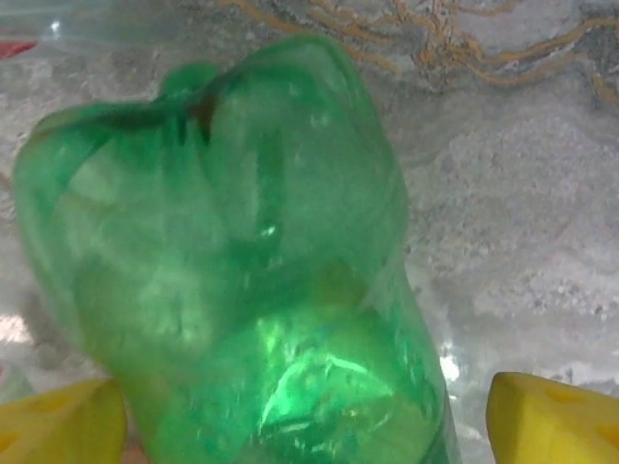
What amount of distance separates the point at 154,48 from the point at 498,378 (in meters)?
0.10

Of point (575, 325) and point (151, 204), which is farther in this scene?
point (575, 325)

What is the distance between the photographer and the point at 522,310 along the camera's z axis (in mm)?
133

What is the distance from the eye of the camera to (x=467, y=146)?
119mm

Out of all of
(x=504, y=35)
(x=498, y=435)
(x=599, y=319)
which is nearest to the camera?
(x=498, y=435)

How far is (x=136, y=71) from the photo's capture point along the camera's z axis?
112 millimetres

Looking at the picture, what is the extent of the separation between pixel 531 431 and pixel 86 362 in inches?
4.39

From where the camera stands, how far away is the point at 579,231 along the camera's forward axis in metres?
0.13

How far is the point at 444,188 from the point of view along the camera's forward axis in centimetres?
12.2

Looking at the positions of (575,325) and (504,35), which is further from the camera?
(575,325)

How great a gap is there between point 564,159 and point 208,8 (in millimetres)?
92

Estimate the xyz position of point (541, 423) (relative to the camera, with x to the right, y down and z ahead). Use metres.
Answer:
(0.035, 0.029, 0.075)

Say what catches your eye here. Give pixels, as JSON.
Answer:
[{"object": "green bottle", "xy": [237, 290]}]

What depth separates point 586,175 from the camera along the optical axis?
0.12m

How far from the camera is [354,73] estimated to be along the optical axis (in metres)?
0.11

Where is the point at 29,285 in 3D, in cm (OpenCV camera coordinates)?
(-7.3, 1.4, 12.7)

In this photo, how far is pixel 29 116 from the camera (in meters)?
0.11

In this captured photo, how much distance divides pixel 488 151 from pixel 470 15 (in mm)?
32
